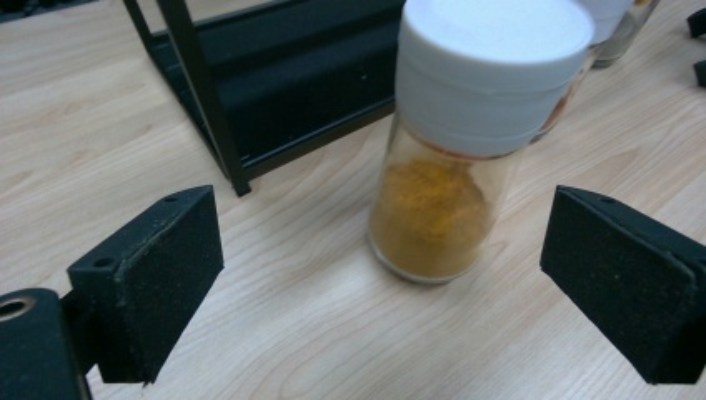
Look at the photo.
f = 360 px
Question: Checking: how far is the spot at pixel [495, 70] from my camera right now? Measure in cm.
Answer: 10.0 centimetres

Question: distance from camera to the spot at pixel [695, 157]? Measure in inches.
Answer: 10.6 inches

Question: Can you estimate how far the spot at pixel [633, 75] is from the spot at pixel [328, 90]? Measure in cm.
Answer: 28.3 centimetres

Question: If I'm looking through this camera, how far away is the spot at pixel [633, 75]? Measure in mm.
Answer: 330 millimetres

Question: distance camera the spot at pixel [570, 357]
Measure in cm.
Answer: 18.1 centimetres

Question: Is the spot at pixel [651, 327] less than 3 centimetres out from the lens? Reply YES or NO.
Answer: NO

